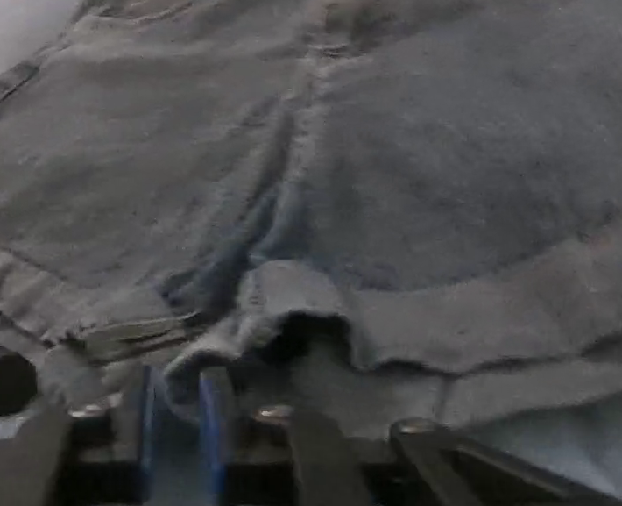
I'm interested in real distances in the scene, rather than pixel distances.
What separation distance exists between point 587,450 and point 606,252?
0.242 feet

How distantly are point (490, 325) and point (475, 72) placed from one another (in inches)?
4.95

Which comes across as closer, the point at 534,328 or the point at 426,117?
the point at 534,328

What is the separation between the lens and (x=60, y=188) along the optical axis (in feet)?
1.136

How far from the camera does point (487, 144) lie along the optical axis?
0.864 ft

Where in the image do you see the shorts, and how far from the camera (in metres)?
(505, 107), 0.270 metres

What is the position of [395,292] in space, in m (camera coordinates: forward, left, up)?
(0.245, -0.032, -0.014)

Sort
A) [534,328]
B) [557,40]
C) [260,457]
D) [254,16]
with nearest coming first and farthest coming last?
[260,457] → [534,328] → [557,40] → [254,16]

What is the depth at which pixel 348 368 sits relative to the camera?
0.209 m

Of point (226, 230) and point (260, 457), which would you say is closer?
point (260, 457)

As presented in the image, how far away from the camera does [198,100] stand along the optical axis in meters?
0.352

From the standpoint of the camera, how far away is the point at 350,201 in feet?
0.910

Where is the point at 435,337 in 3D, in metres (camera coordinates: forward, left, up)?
(0.222, -0.043, -0.028)

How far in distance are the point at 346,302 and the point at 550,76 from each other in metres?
0.140

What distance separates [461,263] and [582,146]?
0.222 ft

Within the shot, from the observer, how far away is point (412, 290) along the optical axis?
0.806 ft

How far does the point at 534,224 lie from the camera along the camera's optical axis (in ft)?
0.776

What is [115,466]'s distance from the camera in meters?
0.087
